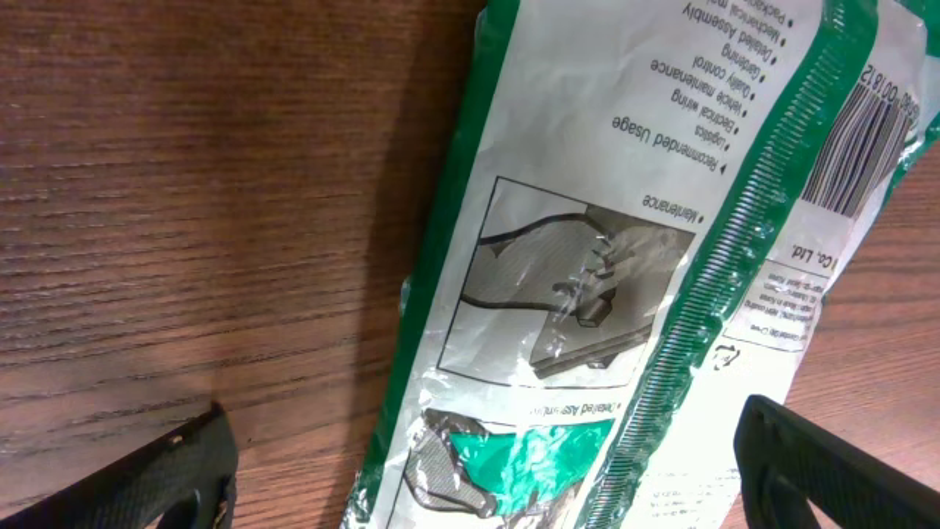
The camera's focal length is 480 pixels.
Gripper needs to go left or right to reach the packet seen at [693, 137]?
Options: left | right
right
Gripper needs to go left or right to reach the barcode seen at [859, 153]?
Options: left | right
right
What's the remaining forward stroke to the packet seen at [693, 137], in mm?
25 mm
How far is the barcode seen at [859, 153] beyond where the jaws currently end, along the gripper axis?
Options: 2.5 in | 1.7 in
1.7 in
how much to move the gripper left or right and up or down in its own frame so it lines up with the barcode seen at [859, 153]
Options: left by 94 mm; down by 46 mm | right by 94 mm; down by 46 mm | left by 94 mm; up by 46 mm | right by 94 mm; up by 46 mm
right by 94 mm; up by 46 mm
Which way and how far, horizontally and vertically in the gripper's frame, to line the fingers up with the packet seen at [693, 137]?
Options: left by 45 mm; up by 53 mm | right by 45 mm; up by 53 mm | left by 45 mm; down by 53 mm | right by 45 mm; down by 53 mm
right by 45 mm; up by 53 mm
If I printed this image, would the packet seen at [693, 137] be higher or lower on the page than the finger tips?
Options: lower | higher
higher
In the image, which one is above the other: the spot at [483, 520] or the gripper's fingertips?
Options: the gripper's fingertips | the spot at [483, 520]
the gripper's fingertips
